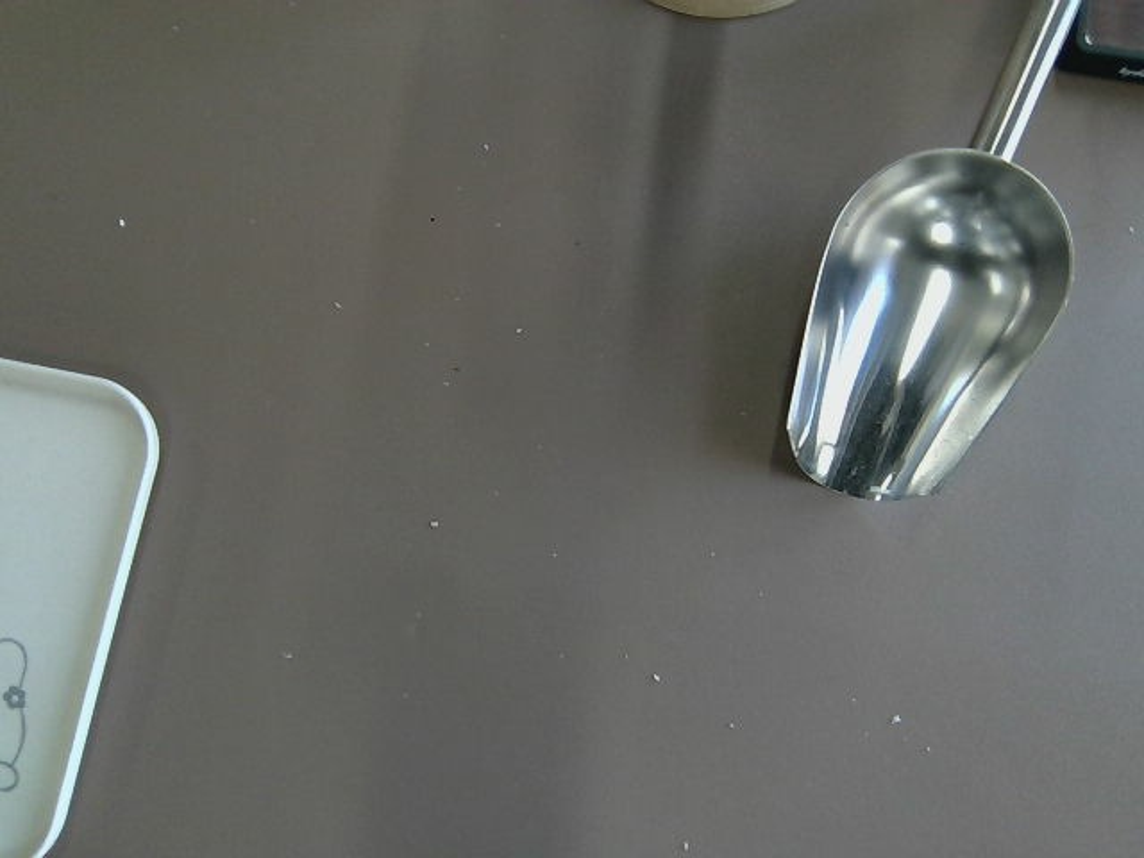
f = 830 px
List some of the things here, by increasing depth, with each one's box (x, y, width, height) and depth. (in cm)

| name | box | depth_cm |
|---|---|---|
| metal scoop | [786, 0, 294, 499] | 35.8 |
| white tray | [0, 359, 159, 499] | 37.9 |

